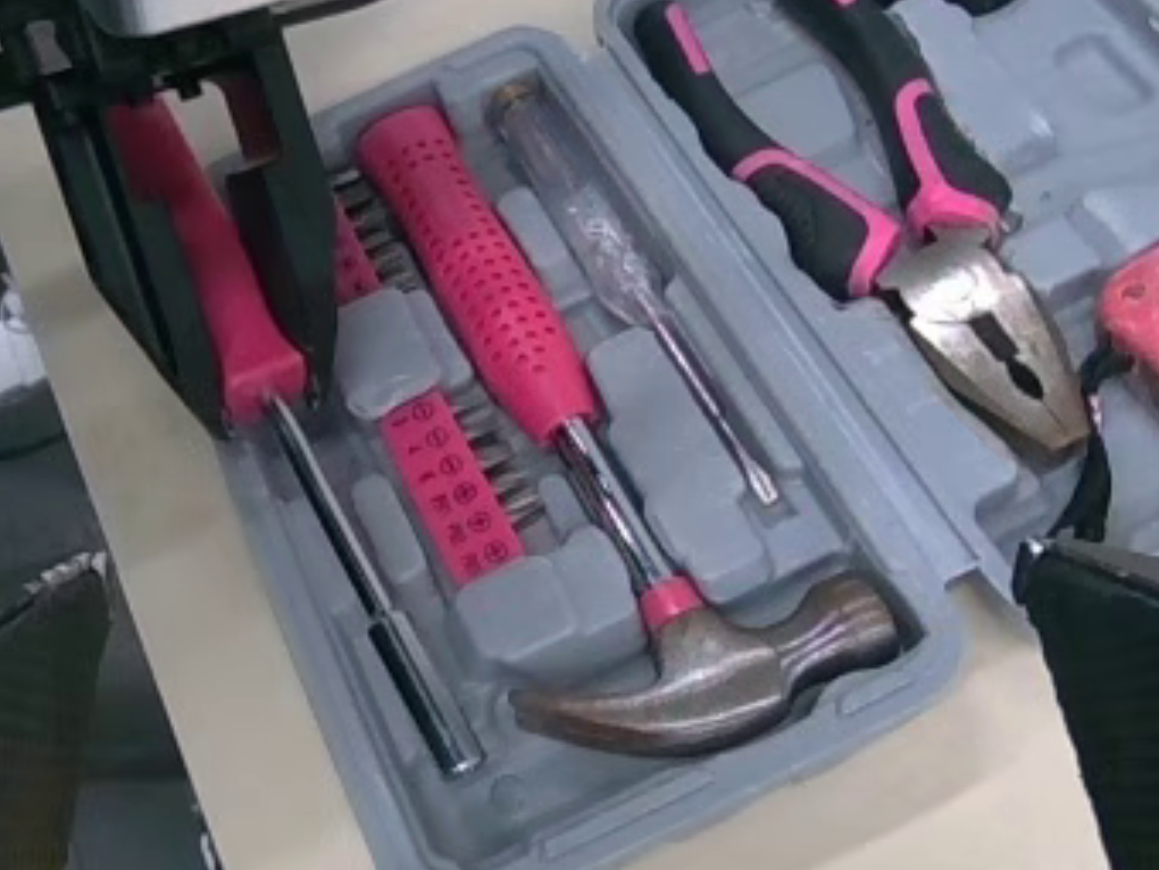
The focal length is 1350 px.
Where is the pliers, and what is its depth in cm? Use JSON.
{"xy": [969, 308], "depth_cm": 28.0}
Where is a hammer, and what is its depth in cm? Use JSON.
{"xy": [727, 684], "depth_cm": 25.3}
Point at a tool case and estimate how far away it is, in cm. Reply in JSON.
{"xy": [1147, 100], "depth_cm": 30.0}
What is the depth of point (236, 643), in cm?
29.3
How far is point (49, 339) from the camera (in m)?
0.346
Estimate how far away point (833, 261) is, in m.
0.292
